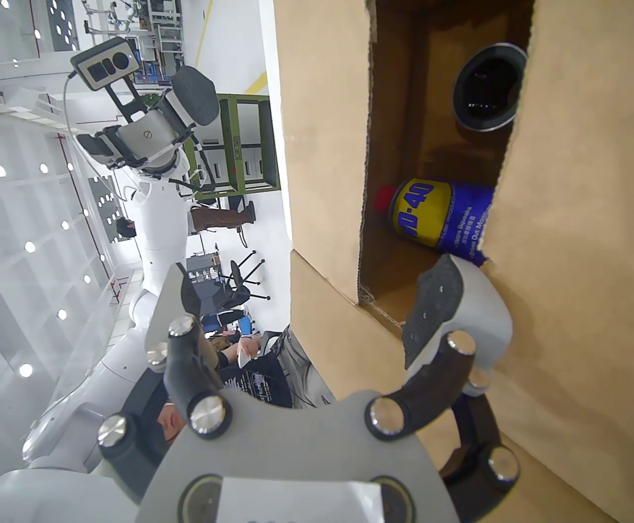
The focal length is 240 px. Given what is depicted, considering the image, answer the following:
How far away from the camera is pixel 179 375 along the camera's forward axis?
0.07m

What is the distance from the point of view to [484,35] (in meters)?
0.18

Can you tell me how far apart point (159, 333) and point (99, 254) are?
730.0cm

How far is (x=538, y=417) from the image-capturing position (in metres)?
0.08

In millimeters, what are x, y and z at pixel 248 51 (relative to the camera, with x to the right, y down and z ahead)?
(-594, -1807, 2052)

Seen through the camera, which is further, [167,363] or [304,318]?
[304,318]

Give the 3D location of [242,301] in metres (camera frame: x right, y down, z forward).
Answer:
(-0.968, 0.696, 3.194)

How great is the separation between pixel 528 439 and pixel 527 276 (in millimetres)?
72

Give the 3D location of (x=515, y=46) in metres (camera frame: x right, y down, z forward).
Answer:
(0.145, -0.146, 0.150)

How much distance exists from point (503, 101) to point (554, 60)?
0.578 ft

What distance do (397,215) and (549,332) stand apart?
0.18m

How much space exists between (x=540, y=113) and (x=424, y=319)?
0.07 metres

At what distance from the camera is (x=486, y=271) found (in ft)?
0.28

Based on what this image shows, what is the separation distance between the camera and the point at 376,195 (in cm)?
27.0

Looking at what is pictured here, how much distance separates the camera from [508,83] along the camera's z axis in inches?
6.92

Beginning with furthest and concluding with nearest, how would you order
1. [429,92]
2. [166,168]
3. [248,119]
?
[248,119] → [166,168] → [429,92]

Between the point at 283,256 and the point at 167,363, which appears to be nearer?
the point at 167,363

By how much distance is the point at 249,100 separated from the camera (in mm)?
1510

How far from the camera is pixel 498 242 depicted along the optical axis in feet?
0.26

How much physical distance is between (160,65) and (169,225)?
5497 mm

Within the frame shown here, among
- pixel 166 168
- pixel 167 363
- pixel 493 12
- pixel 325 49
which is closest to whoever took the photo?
pixel 167 363

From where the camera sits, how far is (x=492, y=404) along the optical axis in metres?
0.10
